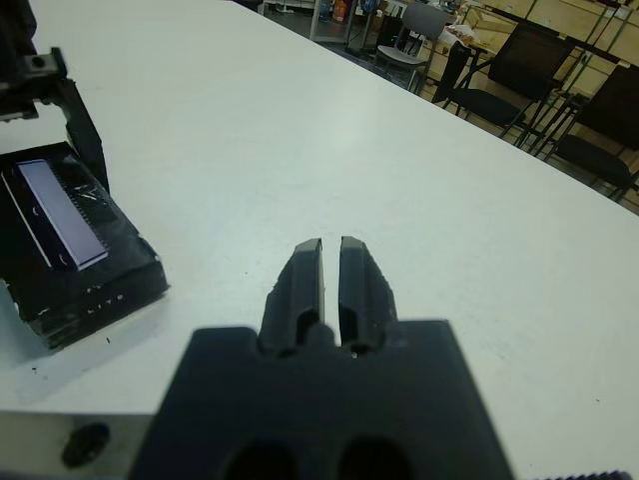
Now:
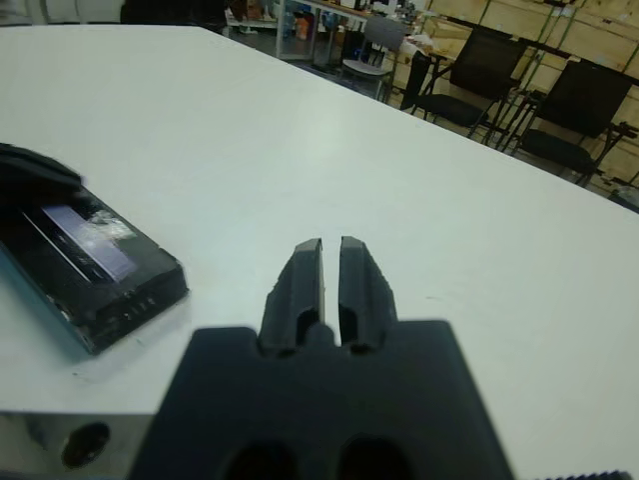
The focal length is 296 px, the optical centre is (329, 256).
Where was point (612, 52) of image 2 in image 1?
out of view
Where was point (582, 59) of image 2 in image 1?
[632, 65]
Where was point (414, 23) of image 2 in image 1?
[457, 12]
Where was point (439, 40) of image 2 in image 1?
[481, 32]
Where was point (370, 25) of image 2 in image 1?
[410, 11]
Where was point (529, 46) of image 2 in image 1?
[576, 46]
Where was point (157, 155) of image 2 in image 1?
[163, 132]
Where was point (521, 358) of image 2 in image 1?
[534, 398]
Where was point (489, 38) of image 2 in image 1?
[535, 34]
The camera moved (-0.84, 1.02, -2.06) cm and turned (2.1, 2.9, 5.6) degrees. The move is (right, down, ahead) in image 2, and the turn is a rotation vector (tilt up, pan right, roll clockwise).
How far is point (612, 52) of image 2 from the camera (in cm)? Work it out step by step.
Match in image 1: out of view, so can't triangulate
Estimated depth ≈ 211.5 cm
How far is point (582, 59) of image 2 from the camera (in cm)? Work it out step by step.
Match in image 1: (632, 65)
Lens distortion: too large to triangulate
Estimated depth ≈ 224.9 cm
